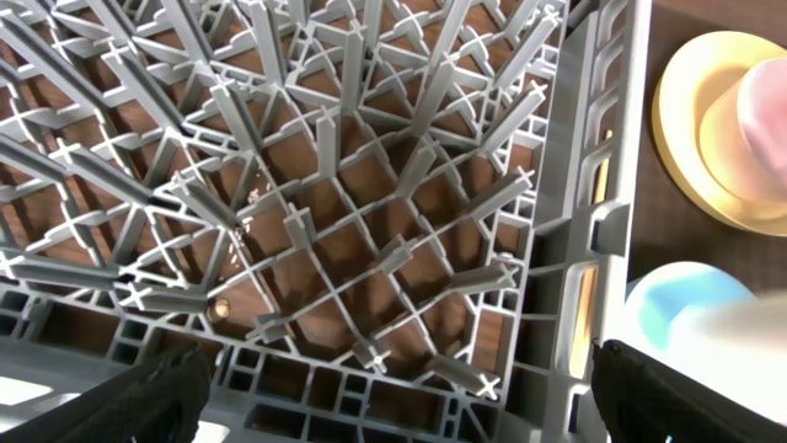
end effector lateral offset to the yellow plate at (715, 59) (mm; count right as positive) = 282
the yellow plate at (715, 59) ahead of fingertips along the gripper's pointing direction (mm) = 308
up-down alignment to the yellow plate at (715, 59), tool frame (mm; count down as positive) = -47
